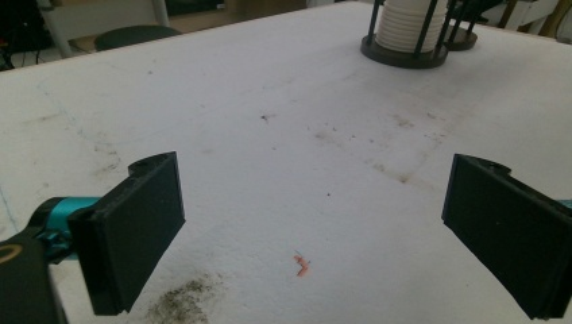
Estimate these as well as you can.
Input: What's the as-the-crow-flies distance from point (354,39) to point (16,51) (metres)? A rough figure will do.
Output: 2.20 m.
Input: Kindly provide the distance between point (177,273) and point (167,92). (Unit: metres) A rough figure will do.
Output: 0.20 m.
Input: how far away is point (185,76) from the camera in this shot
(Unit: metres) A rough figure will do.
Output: 0.31 m.
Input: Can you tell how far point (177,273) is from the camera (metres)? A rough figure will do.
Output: 0.13 m.
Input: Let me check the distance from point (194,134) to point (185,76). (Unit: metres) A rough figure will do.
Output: 0.11 m.
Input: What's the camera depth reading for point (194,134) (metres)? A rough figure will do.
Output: 0.23 m.
